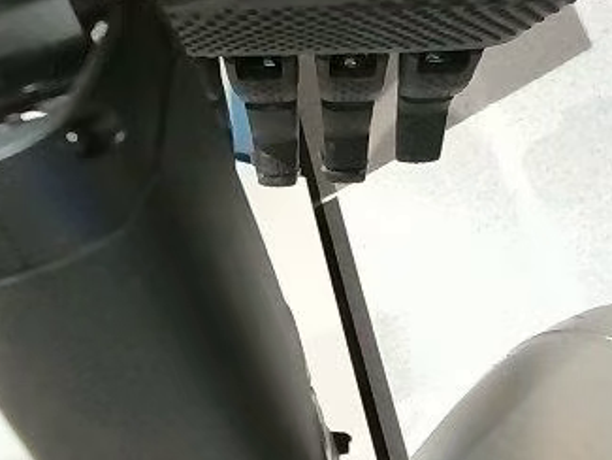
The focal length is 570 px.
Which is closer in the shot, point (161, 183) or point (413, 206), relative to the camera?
point (161, 183)

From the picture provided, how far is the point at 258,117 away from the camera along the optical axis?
15.6 centimetres

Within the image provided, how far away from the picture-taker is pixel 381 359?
796 mm

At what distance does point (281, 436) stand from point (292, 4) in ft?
0.180

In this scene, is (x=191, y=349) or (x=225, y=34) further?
(x=225, y=34)

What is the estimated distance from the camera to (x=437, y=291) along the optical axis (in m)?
0.759

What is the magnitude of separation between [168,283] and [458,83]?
11.5 cm

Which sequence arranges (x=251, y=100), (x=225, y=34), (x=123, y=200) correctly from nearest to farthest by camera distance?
(x=123, y=200) → (x=225, y=34) → (x=251, y=100)

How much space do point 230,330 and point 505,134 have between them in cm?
72.8

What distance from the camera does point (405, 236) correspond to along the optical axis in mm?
802

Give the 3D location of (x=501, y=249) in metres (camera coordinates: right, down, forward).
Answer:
(0.242, 0.024, 0.710)

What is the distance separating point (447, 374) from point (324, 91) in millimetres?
641

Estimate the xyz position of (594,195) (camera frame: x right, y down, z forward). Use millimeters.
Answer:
(322, -39, 652)

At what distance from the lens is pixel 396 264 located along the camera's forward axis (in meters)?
0.806

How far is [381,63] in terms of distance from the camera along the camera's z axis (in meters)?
0.143

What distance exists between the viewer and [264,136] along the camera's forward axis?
0.163 metres

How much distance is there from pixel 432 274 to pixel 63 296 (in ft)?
2.433

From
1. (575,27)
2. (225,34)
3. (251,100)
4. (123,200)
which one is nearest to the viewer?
(123,200)

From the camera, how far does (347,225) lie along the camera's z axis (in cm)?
87.1

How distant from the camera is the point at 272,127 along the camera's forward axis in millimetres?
160

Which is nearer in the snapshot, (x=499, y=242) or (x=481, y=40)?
(x=481, y=40)

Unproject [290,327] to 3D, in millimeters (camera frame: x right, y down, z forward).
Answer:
(-2, 13, 79)

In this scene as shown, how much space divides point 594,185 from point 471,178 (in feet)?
0.481
